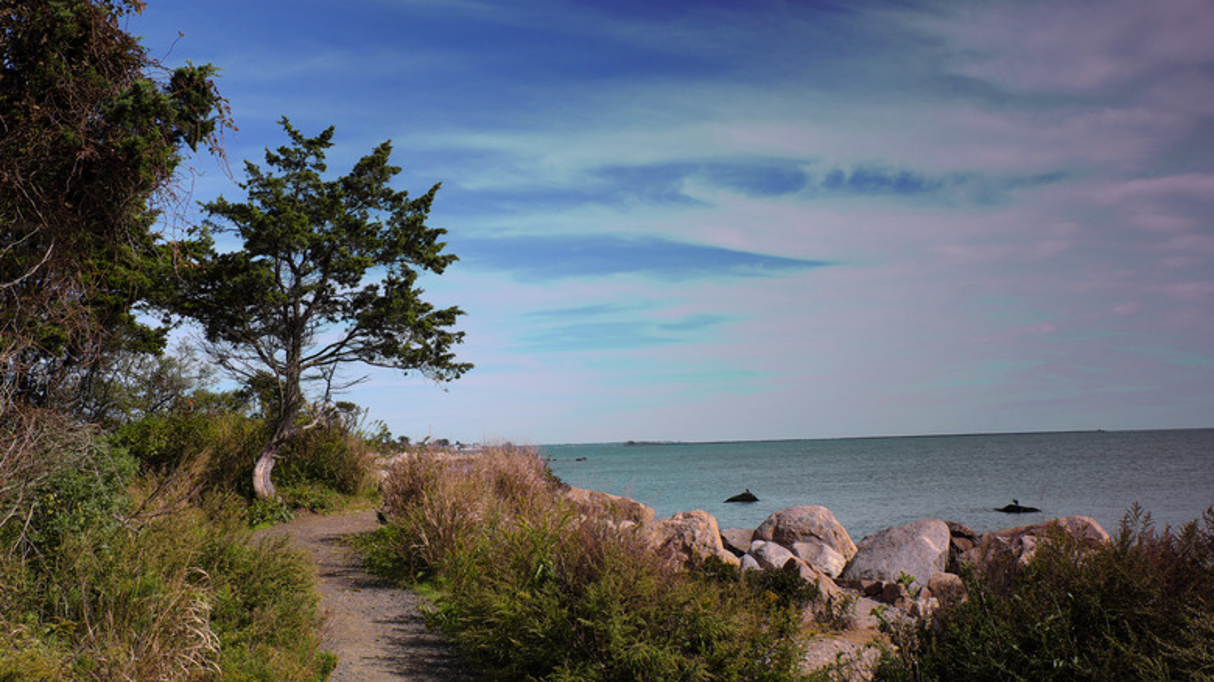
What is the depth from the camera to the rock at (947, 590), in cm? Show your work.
Edges: (926, 587), (966, 587)
True size across the line of sight: about 28.2 cm
Apparent size = 966 - 926 = 40 px
Focal length: about 750 px
Depth = focal length * true size / apparent size = 750 * 28.2 / 40 = 528.8 cm
